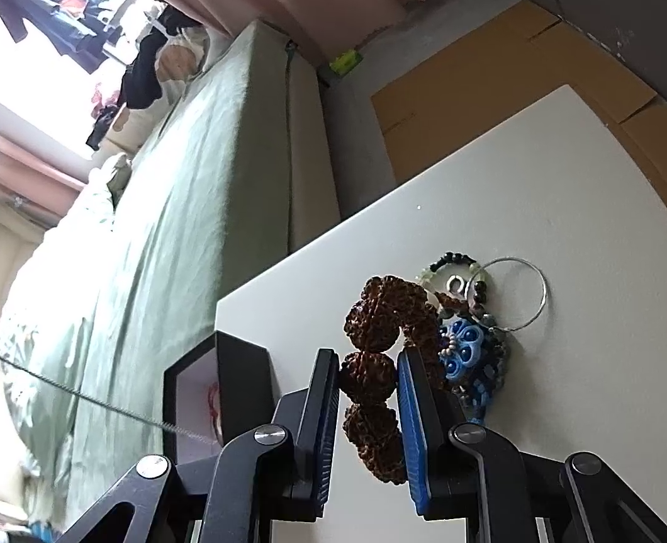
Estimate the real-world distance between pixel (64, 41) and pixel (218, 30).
36.5 inches
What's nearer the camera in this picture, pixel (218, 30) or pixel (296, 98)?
pixel (296, 98)
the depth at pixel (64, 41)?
52.4 inches
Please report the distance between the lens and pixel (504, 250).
8.9 inches
